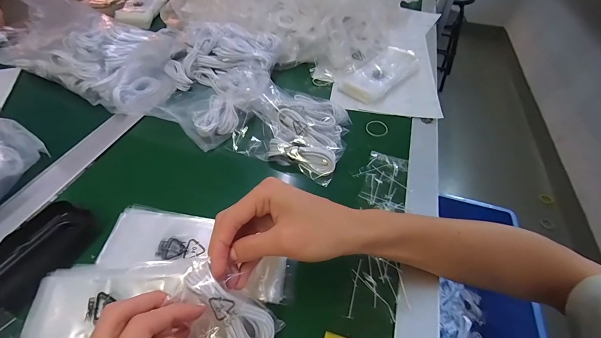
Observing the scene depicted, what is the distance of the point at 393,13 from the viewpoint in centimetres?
69.8

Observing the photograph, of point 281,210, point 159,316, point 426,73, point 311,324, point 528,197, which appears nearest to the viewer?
point 159,316

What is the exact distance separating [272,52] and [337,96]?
0.14m

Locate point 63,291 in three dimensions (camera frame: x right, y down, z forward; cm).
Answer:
(-21.1, 10.9, 25.9)

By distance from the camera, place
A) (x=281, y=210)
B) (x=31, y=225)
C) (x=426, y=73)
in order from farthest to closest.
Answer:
1. (x=426, y=73)
2. (x=31, y=225)
3. (x=281, y=210)

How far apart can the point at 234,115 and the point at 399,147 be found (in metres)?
0.25

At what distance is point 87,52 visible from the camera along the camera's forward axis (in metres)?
0.47

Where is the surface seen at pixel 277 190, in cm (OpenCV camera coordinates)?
(-1.9, 1.8, 24.3)

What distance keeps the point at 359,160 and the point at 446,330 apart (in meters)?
0.83

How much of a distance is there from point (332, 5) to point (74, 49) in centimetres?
44.7

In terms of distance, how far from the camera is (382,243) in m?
0.25

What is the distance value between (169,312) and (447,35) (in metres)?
2.15

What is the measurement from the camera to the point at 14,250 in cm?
29.0

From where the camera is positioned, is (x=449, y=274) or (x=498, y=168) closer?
(x=449, y=274)

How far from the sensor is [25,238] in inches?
11.72

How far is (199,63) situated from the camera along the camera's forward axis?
0.51 meters

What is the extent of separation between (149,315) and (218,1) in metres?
0.57

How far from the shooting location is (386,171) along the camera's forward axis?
39.7cm

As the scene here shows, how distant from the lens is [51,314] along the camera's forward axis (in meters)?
0.25

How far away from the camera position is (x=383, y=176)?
15.45 inches

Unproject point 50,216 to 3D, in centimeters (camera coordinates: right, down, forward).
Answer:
(-26.9, 5.1, 31.3)

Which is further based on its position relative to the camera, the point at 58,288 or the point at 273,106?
the point at 273,106

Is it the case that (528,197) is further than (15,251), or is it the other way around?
(528,197)
